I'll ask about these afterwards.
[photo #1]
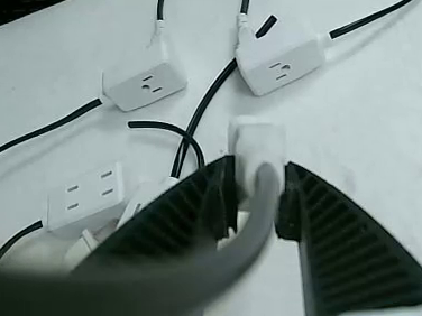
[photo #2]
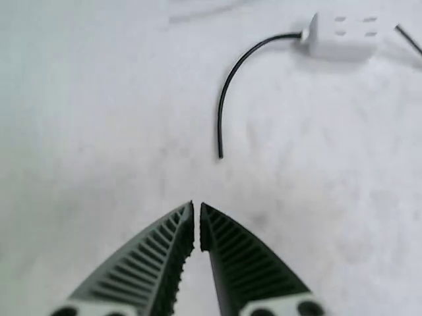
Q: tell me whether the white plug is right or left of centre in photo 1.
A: left
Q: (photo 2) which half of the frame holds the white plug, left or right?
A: right
